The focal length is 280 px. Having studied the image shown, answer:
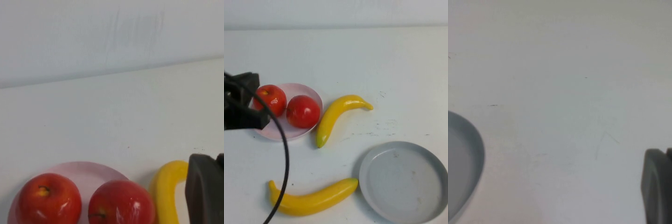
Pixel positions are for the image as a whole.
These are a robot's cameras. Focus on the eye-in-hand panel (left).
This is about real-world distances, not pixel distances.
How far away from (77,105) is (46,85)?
10.7 centimetres

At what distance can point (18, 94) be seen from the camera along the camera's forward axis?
62.1 centimetres

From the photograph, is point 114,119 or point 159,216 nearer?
point 159,216

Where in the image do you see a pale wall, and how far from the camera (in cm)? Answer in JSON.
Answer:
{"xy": [97, 38], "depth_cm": 64.8}

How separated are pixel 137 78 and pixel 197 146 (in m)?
0.25

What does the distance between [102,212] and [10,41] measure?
1.363 ft

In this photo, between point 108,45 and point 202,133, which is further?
point 108,45

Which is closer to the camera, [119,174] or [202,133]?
[119,174]

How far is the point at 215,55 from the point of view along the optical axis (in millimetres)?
834

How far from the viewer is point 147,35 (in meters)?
0.69

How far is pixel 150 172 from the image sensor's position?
1.515 feet

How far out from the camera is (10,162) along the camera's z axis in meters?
0.46

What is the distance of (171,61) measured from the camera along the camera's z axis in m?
0.78

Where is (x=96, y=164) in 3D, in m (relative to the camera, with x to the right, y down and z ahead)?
(-0.025, 0.083, 0.449)

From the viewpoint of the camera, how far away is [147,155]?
1.611 ft

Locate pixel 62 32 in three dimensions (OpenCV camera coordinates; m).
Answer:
(-0.106, -0.171, 0.609)

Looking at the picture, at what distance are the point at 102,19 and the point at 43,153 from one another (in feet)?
1.06

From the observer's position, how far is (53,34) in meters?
0.60
